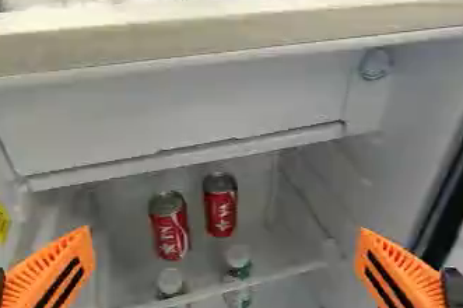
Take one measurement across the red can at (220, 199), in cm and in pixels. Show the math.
Actual size ≈ 11.0 cm
Opposite edges: (220, 172), (220, 237)
Size in pixels = 237 - 172 = 65 px
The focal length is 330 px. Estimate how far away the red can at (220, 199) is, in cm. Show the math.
Depth = focal length * actual size / size in pixels = 330 * 11.0 / 65 = 55.8 cm
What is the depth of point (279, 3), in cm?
21.2
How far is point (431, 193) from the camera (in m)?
0.340
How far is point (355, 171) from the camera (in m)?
0.458
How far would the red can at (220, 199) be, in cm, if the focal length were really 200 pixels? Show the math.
Depth = focal length * actual size / size in pixels = 200 * 11.0 / 65 = 33.8 cm
